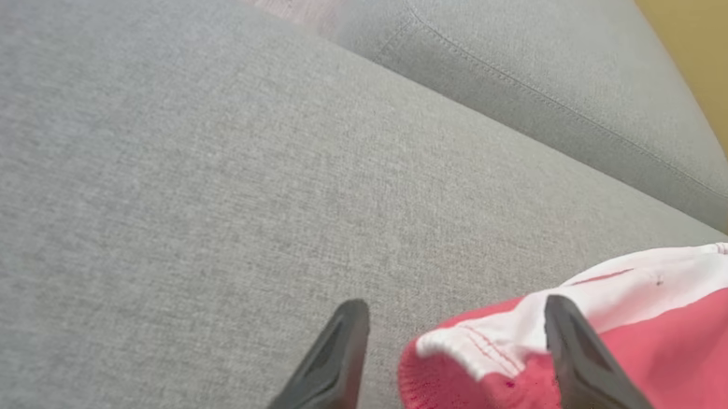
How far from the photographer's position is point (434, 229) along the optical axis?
200mm

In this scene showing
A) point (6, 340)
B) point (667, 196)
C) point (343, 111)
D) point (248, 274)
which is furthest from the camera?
point (667, 196)

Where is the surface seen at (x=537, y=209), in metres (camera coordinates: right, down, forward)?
(0.095, 0.002, 0.243)

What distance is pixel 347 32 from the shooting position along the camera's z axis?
0.541 m

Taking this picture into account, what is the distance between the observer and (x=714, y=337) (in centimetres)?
18.7

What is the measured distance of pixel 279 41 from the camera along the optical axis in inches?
10.45

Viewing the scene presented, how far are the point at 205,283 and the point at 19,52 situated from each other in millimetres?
114

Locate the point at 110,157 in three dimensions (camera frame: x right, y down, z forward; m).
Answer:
(-0.082, -0.015, 0.170)

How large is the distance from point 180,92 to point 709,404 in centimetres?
25.8

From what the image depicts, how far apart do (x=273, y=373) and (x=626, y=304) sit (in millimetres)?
137

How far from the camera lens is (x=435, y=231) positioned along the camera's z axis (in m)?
0.199

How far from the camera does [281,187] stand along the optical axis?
18.7 centimetres

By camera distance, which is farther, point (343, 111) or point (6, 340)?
point (343, 111)

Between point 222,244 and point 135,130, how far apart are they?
5.6 centimetres

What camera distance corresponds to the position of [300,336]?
0.145 metres

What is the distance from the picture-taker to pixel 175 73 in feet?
0.698

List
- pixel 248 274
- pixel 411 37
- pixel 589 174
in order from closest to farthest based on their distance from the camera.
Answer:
pixel 248 274 < pixel 589 174 < pixel 411 37

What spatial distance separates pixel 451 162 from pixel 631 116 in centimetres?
39.6

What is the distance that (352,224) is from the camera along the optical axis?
18.5 cm

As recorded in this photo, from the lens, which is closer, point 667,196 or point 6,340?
point 6,340

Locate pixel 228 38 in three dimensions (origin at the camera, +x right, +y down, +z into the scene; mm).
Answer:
(-63, -79, 248)

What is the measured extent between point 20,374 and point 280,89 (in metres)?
0.155

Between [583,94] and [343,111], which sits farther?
[583,94]
